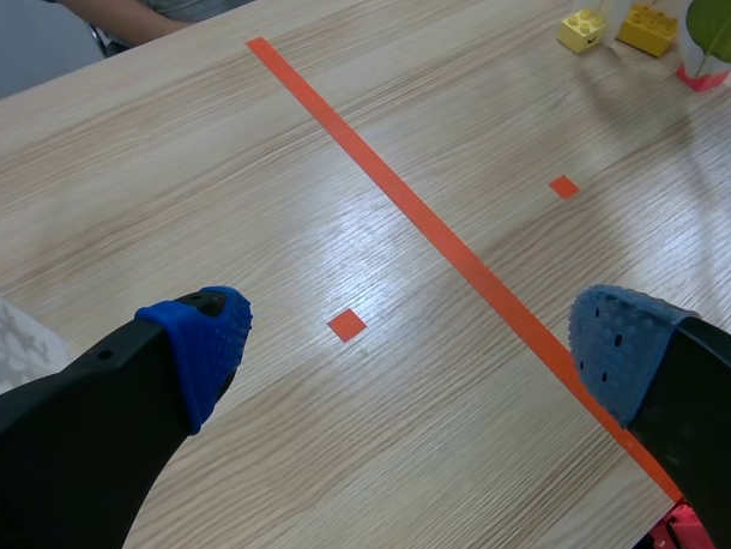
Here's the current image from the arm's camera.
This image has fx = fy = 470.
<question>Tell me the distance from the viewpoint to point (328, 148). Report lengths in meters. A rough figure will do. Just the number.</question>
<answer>0.41</answer>
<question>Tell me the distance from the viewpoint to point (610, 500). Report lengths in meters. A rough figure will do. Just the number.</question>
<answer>0.27</answer>
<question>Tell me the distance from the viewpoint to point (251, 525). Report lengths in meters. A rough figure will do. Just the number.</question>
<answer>0.27</answer>
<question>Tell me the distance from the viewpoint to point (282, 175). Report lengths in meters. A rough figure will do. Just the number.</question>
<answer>0.39</answer>
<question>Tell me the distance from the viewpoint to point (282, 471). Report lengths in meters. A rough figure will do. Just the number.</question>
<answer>0.28</answer>
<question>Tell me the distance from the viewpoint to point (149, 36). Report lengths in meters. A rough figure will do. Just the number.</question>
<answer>0.67</answer>
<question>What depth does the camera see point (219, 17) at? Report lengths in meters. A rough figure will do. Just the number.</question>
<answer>0.50</answer>
